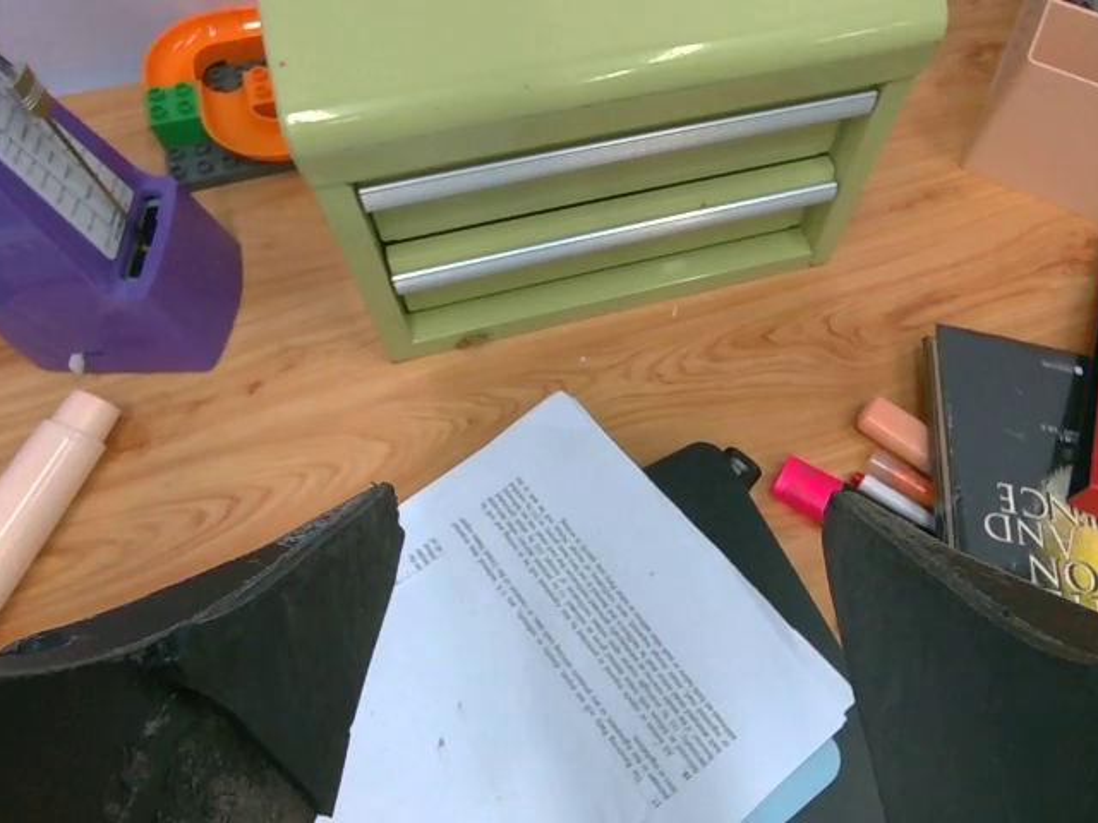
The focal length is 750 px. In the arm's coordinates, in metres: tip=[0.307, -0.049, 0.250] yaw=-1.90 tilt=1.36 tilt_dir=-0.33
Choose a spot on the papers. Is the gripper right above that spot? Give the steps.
Papers: at (580, 636)
Spot straight below the gripper: (604, 670)
Gap right in the image ≈ -0.011 m
Gap up in the image ≈ 0.015 m
Image right, in the arm's axes = (cos(yaw), sin(yaw)) = (cos(-1.90), sin(-1.90)) = (-0.323, -0.946)
Image up, in the arm's axes = (-sin(yaw), cos(yaw)) = (0.946, -0.323)
Move = gap right × image right + gap up × image up = -0.011 × (-0.323, -0.946) + 0.015 × (0.946, -0.323) = (0.018, 0.006) m
Goal = tip + move = (0.307, -0.049) + (0.018, 0.006) = (0.325, -0.043) m
Distance to move = √(0.018² + 0.006²) = 0.019 m
Lined up (within 0.02 m)? 0.019 < 0.02, so yes
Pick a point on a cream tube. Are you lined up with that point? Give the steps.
Cream tube: at (6, 516)
Spot straight below the gripper: (604, 670)
Gap right in the image ≈ -0.292 m
Gap up in the image ≈ 0.066 m
Image right, in the arm's axes = (cos(yaw), sin(yaw)) = (cos(-1.90), sin(-1.90)) = (-0.323, -0.946)
Image up, in the arm's axes = (-sin(yaw), cos(yaw)) = (0.946, -0.323)
Move = gap right × image right + gap up × image up = -0.292 × (-0.323, -0.946) + 0.066 × (0.946, -0.323) = (0.157, 0.255) m
Goal = tip + move = (0.307, -0.049) + (0.157, 0.255) = (0.464, 0.206) m
Distance to move = √(0.157² + 0.255²) = 0.299 m
Lined up (within 0.02 m)? 0.299 ≥ 0.02, so no
